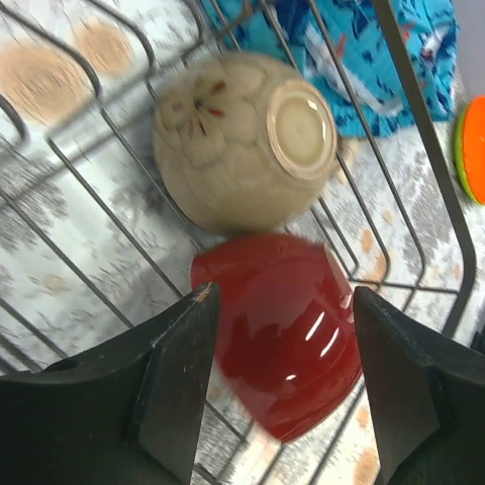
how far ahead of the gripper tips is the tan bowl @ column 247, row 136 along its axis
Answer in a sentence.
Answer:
Looking down the gripper's axis, the fingertips are behind the tan bowl @ column 247, row 136 by 0.08m.
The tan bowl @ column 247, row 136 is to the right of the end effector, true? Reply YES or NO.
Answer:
NO
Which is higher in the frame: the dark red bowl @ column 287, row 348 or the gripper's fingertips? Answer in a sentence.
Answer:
In the frame, the gripper's fingertips appear higher than the dark red bowl @ column 287, row 348.
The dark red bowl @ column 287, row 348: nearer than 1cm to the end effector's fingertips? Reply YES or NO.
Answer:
NO
